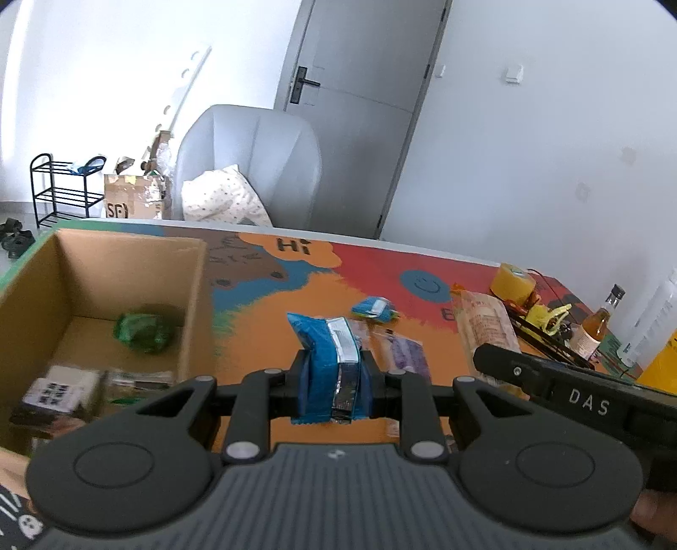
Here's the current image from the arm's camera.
The spot at pixel (x=445, y=86) — depth in meters? Just the number.
Answer:
1.44
The spot at pixel (x=288, y=103) to the spot at pixel (x=268, y=313), how far in meters? Just the number.
Answer:
1.67
Can you tell how far the spot at pixel (x=268, y=313) is from the camera in meters? Just the number.
Answer:
0.35
how far away is the spot at pixel (x=299, y=64) from the camera in this shot
(Unit: meters) Just the number.
Answer:
1.47
Would the spot at pixel (x=102, y=87) be more than 0.7 metres from the camera in this shot?
Answer:
Yes.
